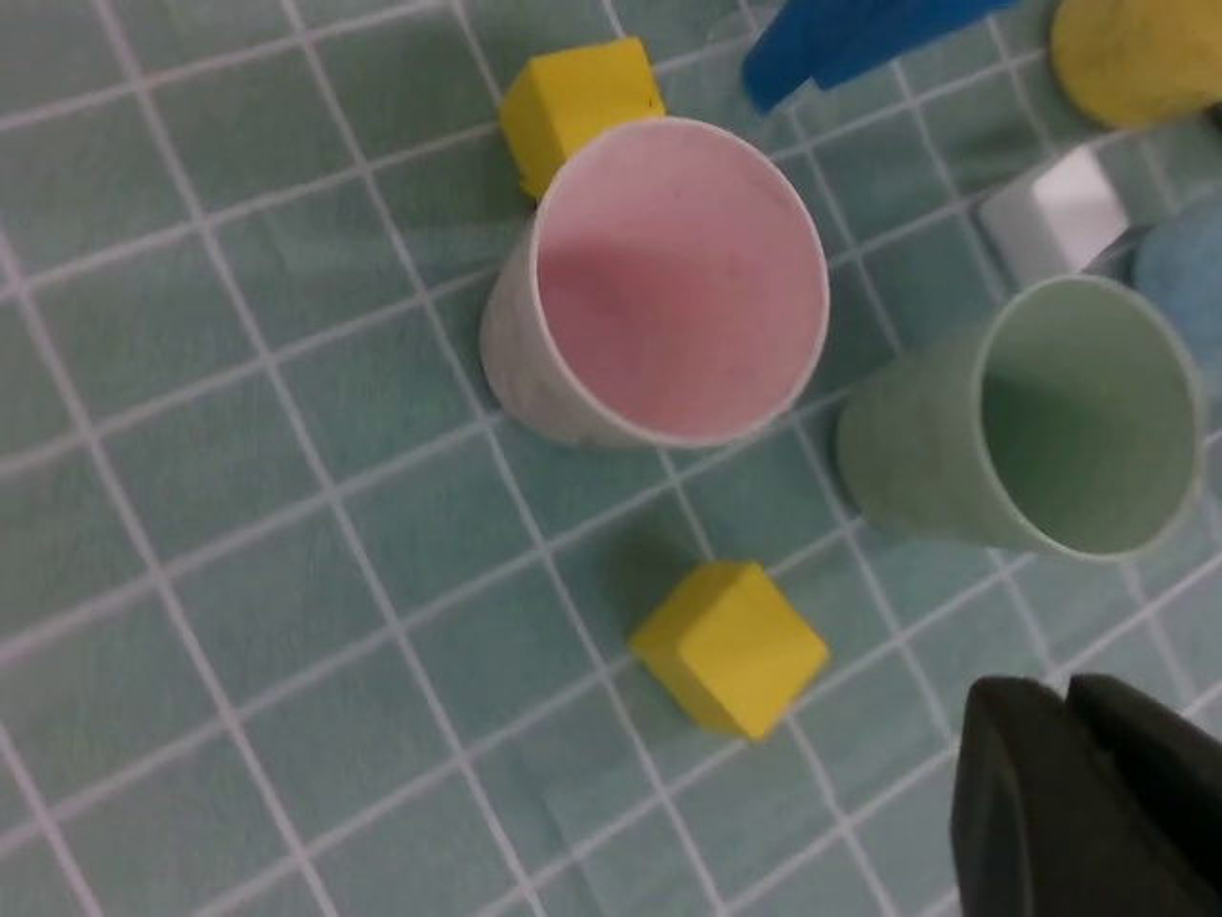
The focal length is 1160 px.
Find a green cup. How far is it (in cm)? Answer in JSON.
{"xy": [1033, 432], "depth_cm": 37.1}
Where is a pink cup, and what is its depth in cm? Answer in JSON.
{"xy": [659, 287], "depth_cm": 35.7}
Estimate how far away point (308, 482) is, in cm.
33.8
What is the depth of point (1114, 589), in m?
0.43
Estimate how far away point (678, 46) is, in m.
0.41
